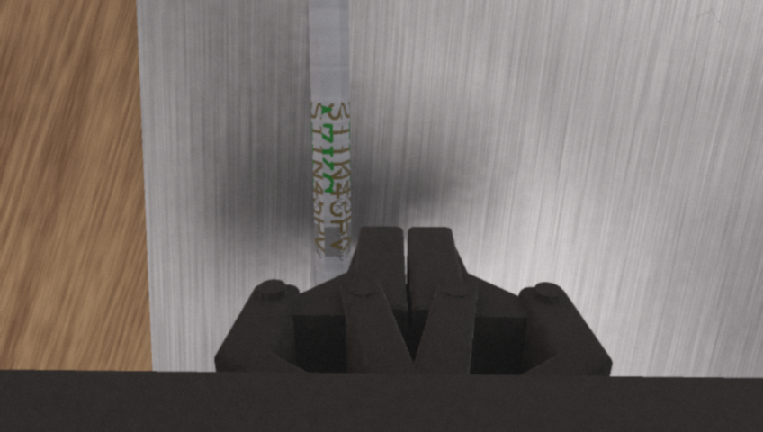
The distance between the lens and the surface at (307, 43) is 13.5 centimetres.
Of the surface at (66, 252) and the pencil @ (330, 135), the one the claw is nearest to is the pencil @ (330, 135).
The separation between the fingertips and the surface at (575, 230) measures 5.7 centimetres.
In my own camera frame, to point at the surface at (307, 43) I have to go up.
